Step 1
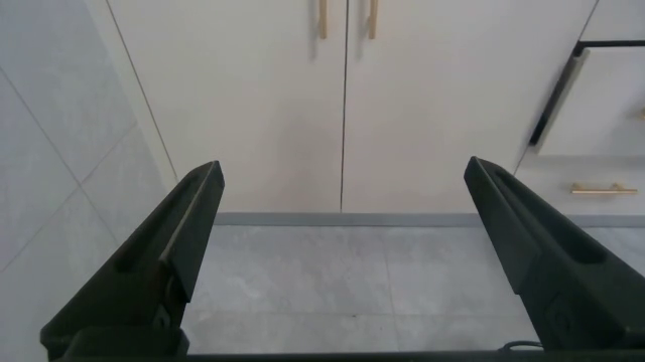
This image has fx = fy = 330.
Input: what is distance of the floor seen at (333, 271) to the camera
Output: 91.6 centimetres
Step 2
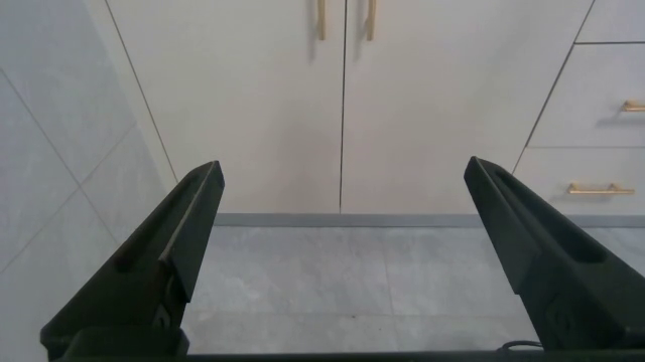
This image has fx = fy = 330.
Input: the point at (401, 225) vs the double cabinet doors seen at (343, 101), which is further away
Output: the point at (401, 225)
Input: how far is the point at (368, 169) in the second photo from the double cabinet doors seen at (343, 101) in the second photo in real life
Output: 19.3 centimetres
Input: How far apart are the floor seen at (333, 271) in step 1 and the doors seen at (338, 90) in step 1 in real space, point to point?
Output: 50.6 centimetres
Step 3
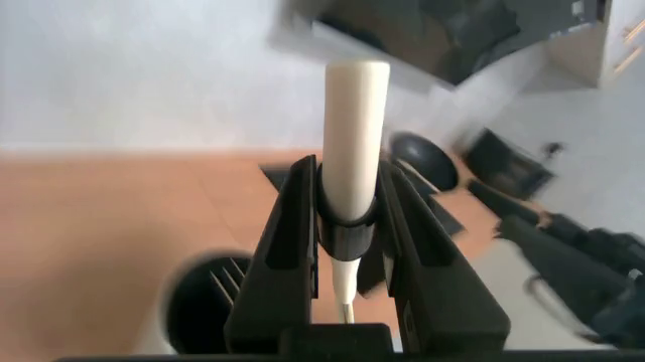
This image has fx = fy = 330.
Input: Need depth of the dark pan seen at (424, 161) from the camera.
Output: 124.2 centimetres
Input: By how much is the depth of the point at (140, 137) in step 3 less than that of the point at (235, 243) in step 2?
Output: 32.4 centimetres
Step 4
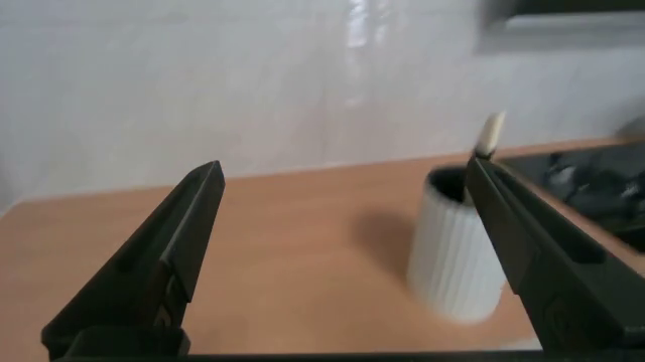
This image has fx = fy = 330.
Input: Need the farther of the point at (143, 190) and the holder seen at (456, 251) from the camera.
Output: the point at (143, 190)
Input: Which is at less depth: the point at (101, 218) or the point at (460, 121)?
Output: the point at (101, 218)
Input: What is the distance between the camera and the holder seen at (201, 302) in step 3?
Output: 29.7 centimetres
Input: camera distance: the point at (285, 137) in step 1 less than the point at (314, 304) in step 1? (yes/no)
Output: yes
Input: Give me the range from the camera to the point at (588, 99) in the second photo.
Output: 65.1 centimetres
